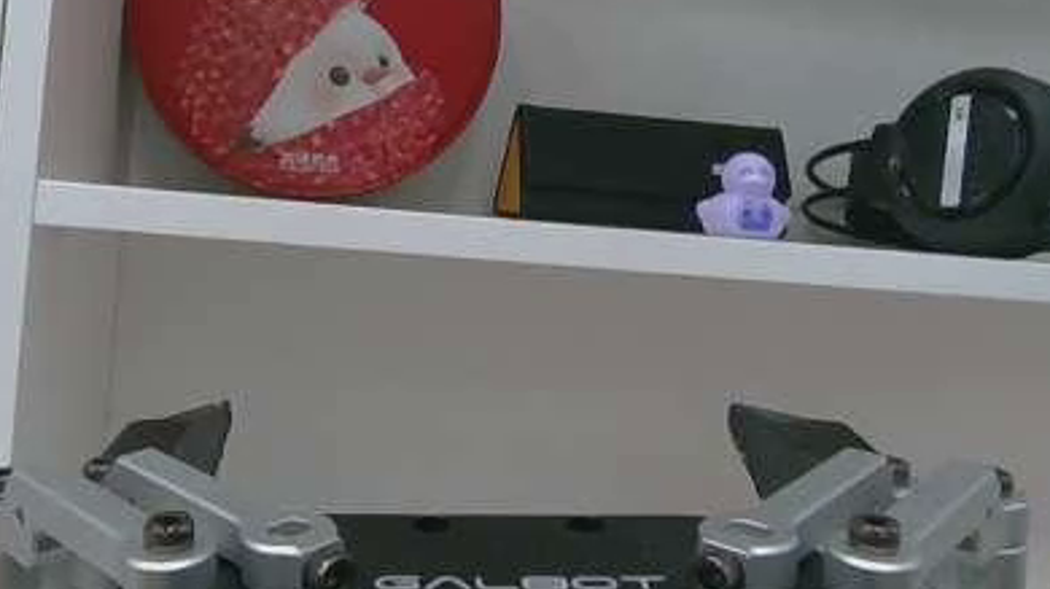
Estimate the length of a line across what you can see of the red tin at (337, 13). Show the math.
Physical span ~ 21.5 cm
Edge pixels: (127, 13), (502, 13)
Span in pixels = 502 - 127 = 375 px
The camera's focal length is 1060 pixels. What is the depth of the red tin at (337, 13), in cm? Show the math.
Depth = focal length * physical span / span in pixels = 1060 * 21.5 / 375 = 60.8 cm
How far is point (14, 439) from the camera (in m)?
0.434
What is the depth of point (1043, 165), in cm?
51.2
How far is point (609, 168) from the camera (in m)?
0.610
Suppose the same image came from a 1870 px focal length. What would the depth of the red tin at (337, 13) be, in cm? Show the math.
Depth = focal length * physical span / span in pixels = 1870 * 21.5 / 375 = 107.2 cm
